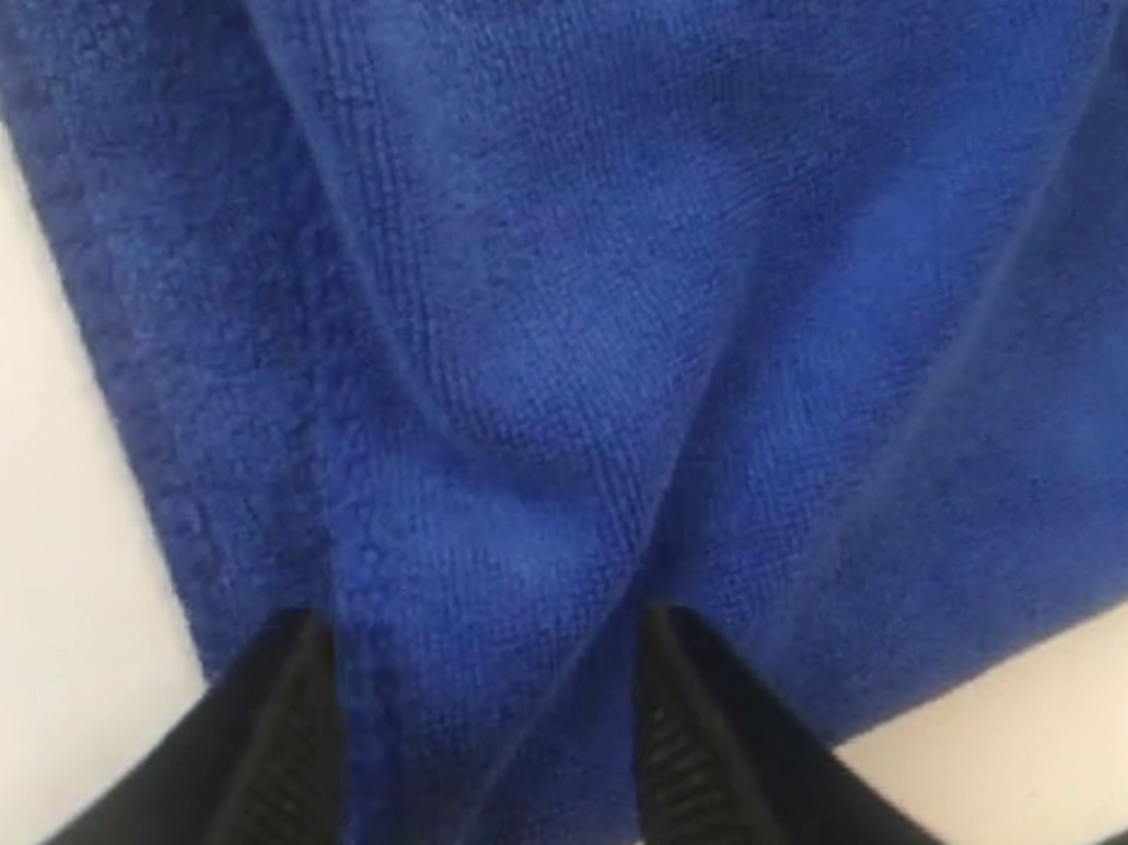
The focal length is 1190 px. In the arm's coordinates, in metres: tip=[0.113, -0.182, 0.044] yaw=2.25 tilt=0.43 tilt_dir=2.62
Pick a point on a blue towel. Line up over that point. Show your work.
Blue towel: at (566, 240)
Spot straight below the gripper: (425, 631)
Gap right in the picture ≈ 0.020 m
Gap up in the picture ≈ 0.043 m
Picture right, in the arm's axes = (cos(yaw), sin(yaw)) = (cos(2.25), sin(2.25)) = (-0.628, 0.778)
Picture up, in the arm's axes = (-sin(yaw), cos(yaw)) = (-0.778, -0.628)
Move = gap right * picture right + gap up * picture up = 0.020 * (-0.628, 0.778) + 0.043 * (-0.778, -0.628) = (-0.046, -0.011) m
Goal = tip + move = (0.113, -0.182) + (-0.046, -0.011) = (0.067, -0.193) m
Length of the move = sqrt((-0.046)^2 + (-0.011)^2) = 0.047 m
Lined up to begin with (within 0.02 m)? 0.047 >= 0.02, so no
